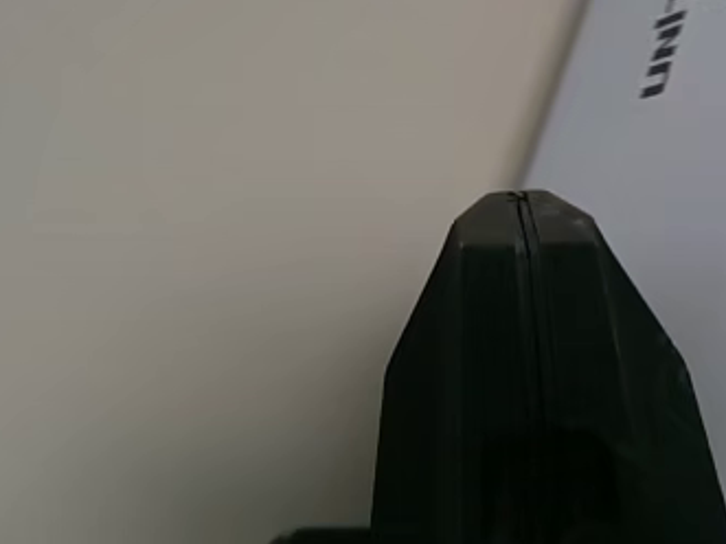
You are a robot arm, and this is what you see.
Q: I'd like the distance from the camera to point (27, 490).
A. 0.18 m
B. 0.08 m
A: A.
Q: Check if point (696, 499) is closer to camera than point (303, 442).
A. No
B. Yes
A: B.
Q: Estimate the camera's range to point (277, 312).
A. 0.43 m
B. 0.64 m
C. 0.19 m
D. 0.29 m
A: C.
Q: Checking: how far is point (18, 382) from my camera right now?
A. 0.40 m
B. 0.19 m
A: B.
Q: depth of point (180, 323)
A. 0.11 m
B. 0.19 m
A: B.
